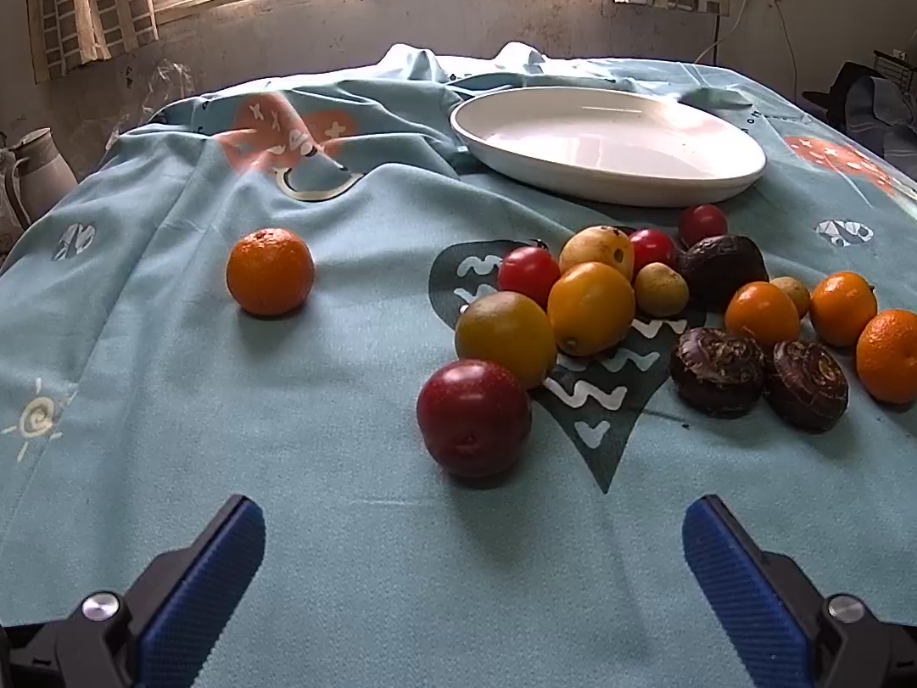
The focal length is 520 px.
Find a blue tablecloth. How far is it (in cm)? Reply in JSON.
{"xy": [304, 456], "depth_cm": 18.4}
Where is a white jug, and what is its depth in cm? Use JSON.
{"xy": [40, 171], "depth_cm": 66.8}
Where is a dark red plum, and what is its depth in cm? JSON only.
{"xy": [474, 417], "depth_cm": 16.1}
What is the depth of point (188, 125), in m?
0.464
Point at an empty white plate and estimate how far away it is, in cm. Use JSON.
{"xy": [608, 143], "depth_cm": 42.2}
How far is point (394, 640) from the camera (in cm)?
13.2
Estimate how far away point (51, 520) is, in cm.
15.1
